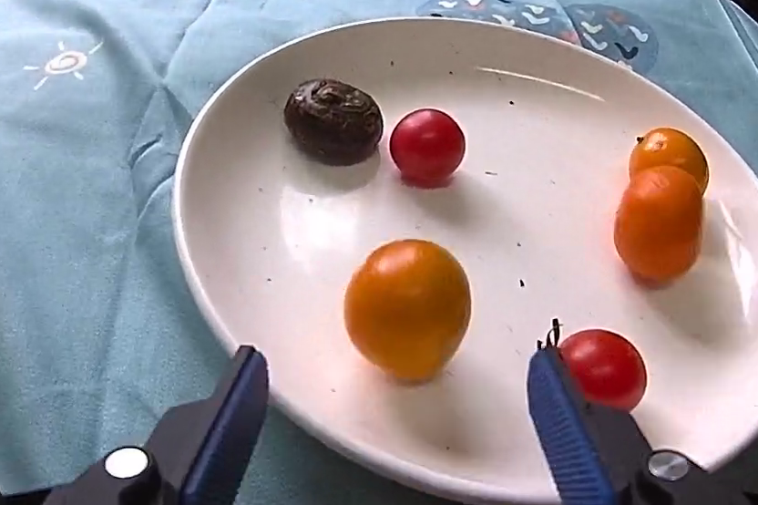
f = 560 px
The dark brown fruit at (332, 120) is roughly 4 centimetres across.
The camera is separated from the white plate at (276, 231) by 21 centimetres.
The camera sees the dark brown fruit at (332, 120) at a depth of 23 centimetres.
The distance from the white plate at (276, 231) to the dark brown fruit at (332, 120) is 5 centimetres.
